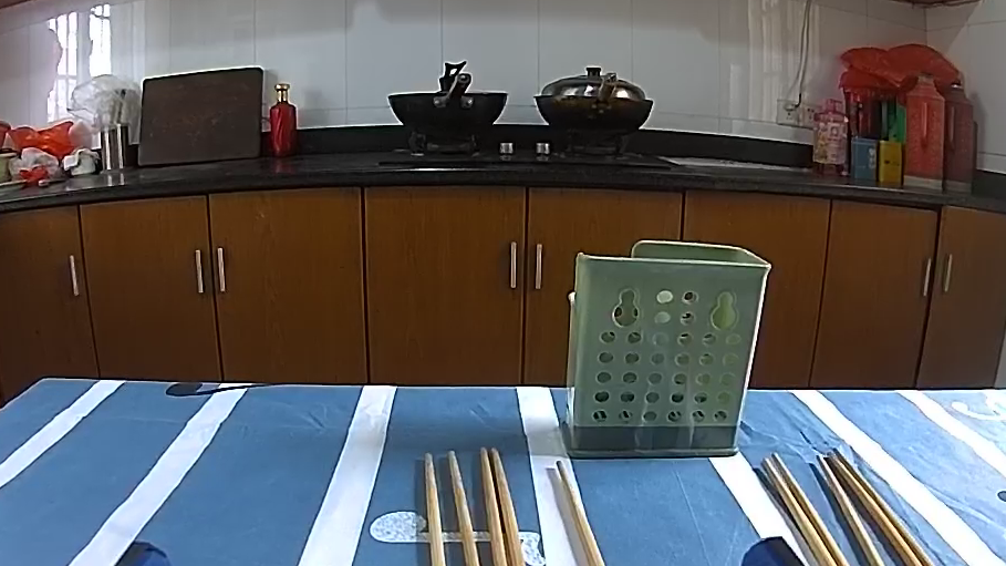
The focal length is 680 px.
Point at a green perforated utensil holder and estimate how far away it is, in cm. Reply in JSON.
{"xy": [659, 353], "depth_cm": 45.0}
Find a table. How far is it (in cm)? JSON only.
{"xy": [44, 525], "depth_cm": 36.0}
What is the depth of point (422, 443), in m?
0.496
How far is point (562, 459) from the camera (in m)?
0.474
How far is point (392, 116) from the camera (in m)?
2.021
